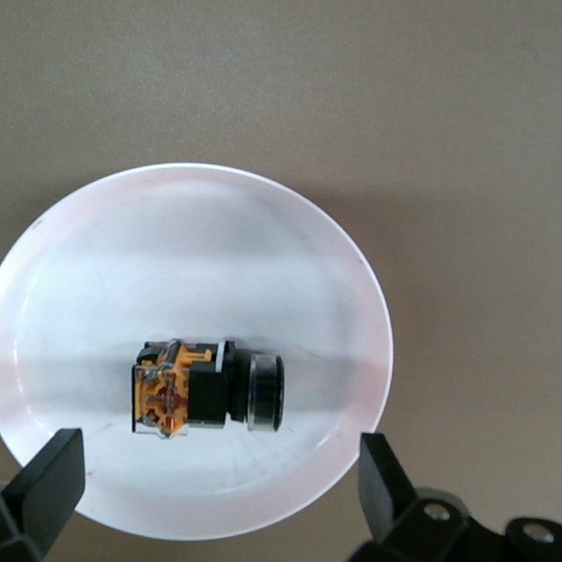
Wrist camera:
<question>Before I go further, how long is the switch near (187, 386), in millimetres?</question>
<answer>About 66 mm</answer>
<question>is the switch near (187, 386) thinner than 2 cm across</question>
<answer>No</answer>
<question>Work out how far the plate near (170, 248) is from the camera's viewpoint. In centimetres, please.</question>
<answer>About 21.2 cm</answer>
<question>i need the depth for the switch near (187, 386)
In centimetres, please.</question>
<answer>About 20.3 cm</answer>
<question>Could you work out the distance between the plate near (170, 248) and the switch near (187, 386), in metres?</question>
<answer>About 0.062 m</answer>
